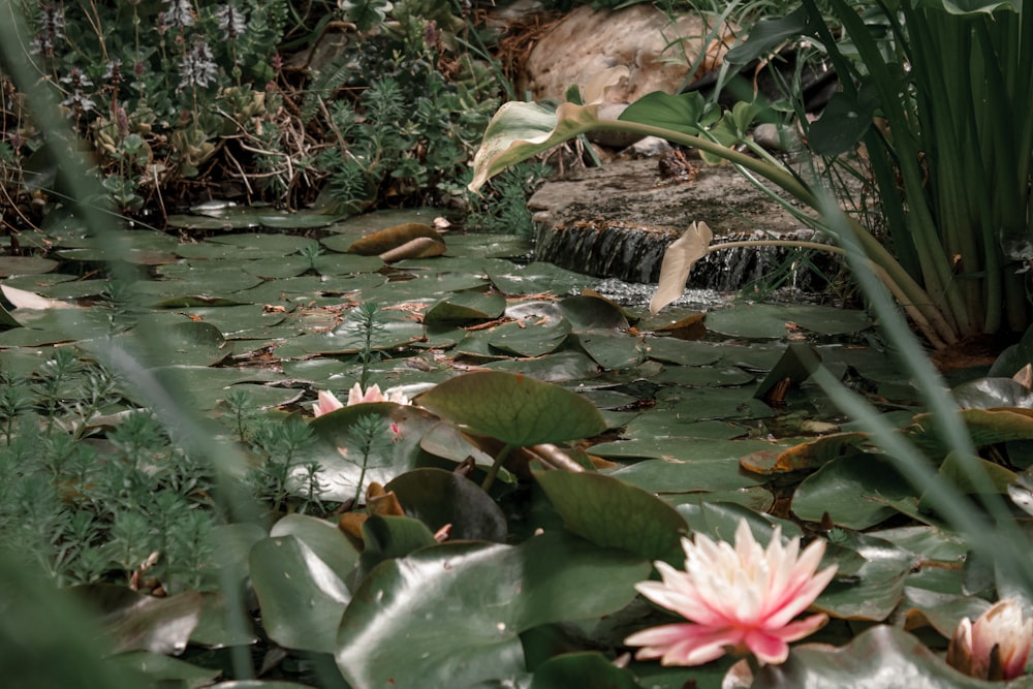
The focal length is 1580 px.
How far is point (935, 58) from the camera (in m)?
1.731
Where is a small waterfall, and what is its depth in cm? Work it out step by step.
Location: (709, 273)
Opposite edges: (535, 246), (837, 269)
Size in pixels = sqrt((837 - 535)^2 + (269 - 246)^2) = 303 px
True size: about 47.8 cm
Distance from the camera = focal length * true size / size in pixels = 1580 * 47.8 / 303 = 249.3 cm
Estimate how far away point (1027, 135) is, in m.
1.770
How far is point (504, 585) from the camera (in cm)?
122.9
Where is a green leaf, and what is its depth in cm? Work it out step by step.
Location: (513, 408)
Opposite edges: (423, 394), (604, 423)
Size in pixels = sqrt((604 - 423)^2 + (423 - 394)^2) = 183 px
True size: about 15.6 cm
Distance from the camera = focal length * true size / size in pixels = 1580 * 15.6 / 183 = 134.7 cm
